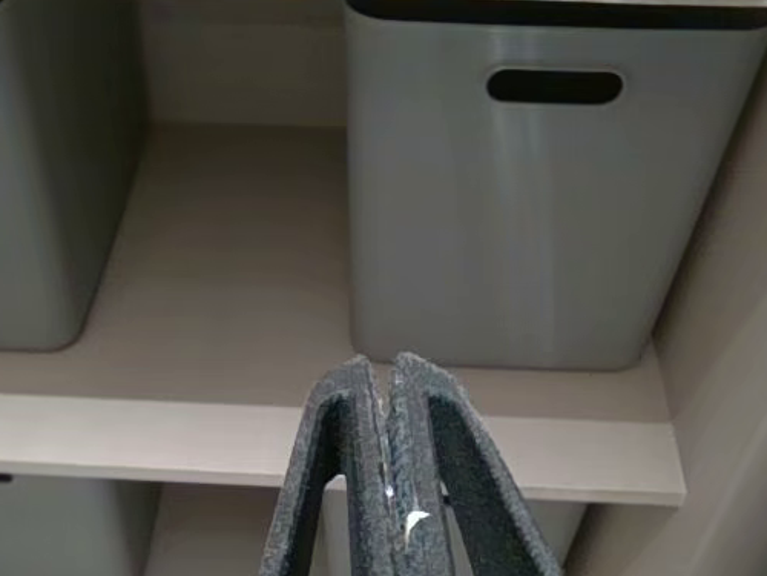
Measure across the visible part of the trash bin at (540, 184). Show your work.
Actual size ≈ 22.9 cm
Endpoints: (350, 178), (708, 190)
Apparent size = sqrt((708 - 350)^2 + (190 - 178)^2) = 358 px
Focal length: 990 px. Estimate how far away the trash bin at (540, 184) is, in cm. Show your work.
Depth = focal length * actual size / apparent size = 990 * 22.9 / 358 = 63.3 cm
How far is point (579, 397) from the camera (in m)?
0.765
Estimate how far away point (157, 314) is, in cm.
83.1
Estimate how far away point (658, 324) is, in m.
0.767
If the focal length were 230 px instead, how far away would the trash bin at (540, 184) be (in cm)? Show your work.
Depth = focal length * actual size / apparent size = 230 * 22.9 / 358 = 14.7 cm
